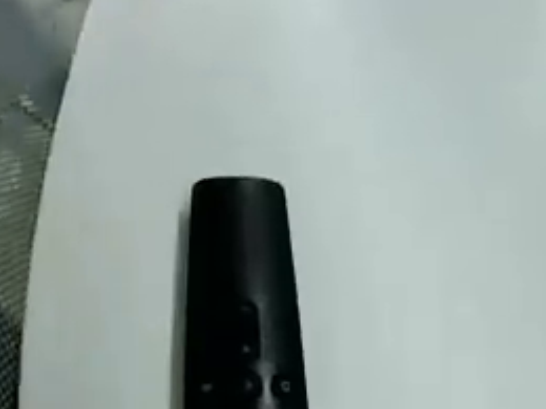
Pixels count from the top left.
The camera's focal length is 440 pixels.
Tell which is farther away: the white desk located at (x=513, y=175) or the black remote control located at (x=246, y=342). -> the white desk
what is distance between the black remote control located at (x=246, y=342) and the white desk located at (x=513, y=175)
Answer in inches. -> 6.5 in
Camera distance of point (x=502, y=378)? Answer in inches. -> 5.3 in
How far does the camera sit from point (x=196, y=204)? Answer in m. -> 0.163 m
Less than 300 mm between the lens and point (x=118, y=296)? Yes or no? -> yes
